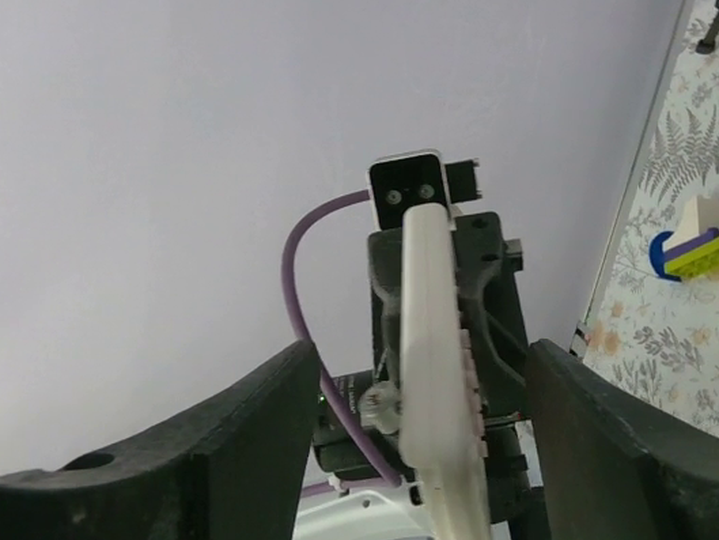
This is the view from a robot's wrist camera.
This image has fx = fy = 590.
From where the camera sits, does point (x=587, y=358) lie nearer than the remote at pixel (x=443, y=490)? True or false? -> False
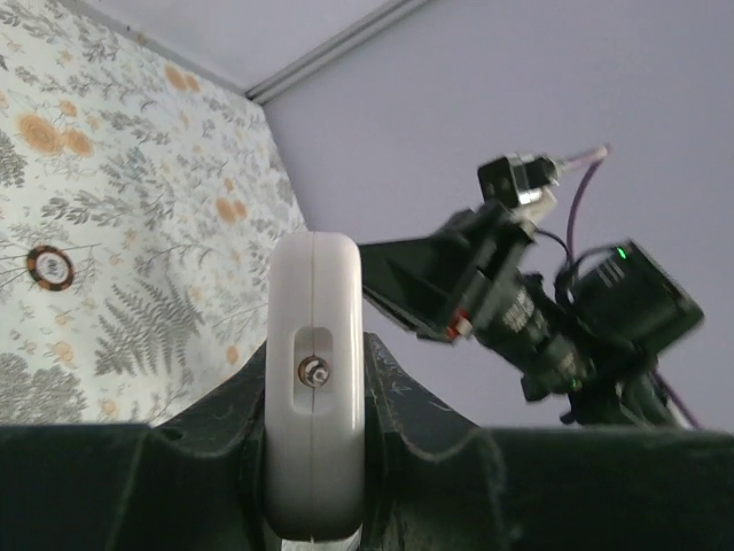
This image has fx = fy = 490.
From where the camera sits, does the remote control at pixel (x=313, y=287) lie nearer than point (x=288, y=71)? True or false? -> True
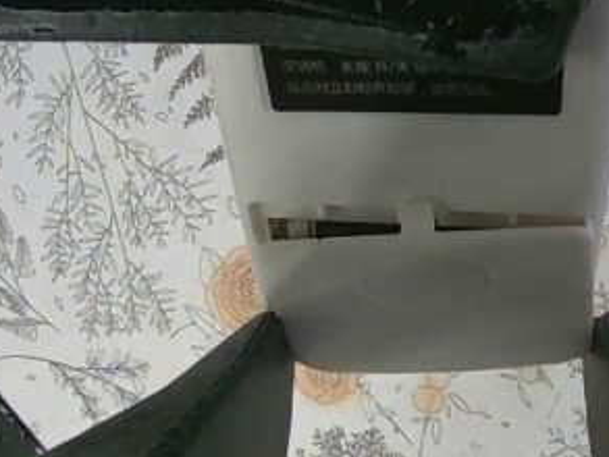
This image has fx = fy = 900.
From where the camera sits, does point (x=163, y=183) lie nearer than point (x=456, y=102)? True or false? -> False
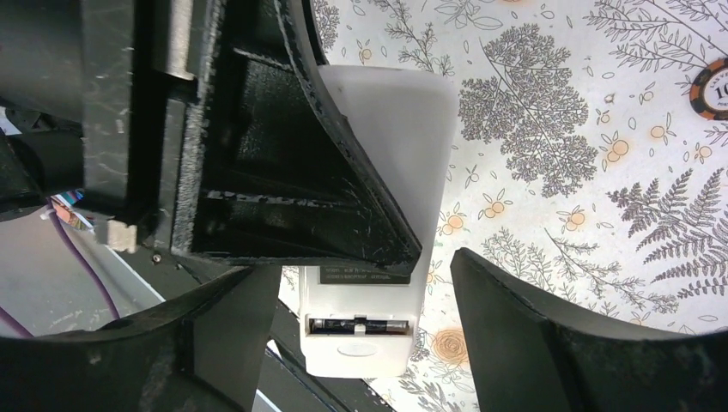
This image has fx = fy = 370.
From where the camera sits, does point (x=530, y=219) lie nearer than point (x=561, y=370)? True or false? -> False
